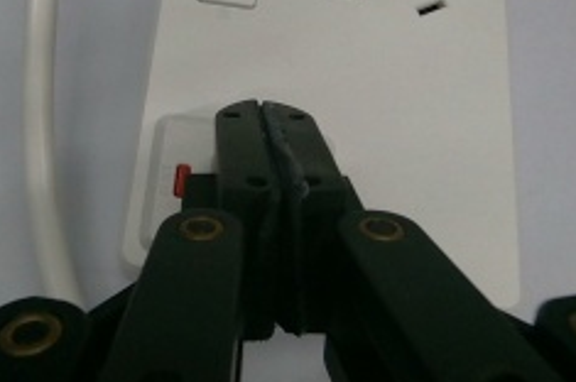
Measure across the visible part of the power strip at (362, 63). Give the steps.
Real span: about 8.4 cm
Edge pixels: (154, 40), (507, 80)
Span in the image = sqrt((507 - 154)^2 + (80 - 40)^2) = 355 px
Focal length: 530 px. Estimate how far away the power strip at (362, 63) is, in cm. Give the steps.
Depth = focal length * real span / span in the image = 530 * 8.4 / 355 = 12.5 cm
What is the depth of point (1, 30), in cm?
14.3
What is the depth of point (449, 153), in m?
0.12
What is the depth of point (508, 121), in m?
0.12
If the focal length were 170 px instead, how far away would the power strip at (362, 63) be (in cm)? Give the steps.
Depth = focal length * real span / span in the image = 170 * 8.4 / 355 = 4.0 cm
